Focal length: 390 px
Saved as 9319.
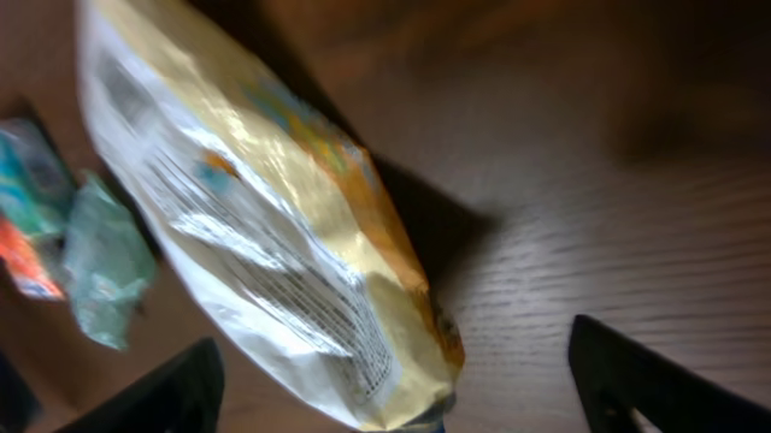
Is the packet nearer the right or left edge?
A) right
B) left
B
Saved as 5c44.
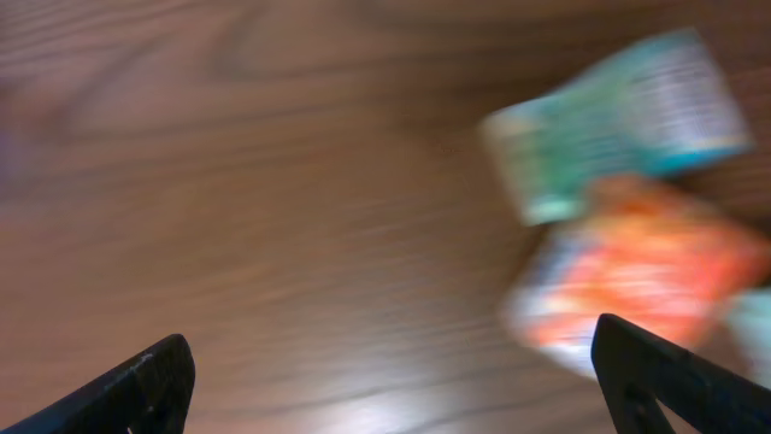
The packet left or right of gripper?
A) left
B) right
B
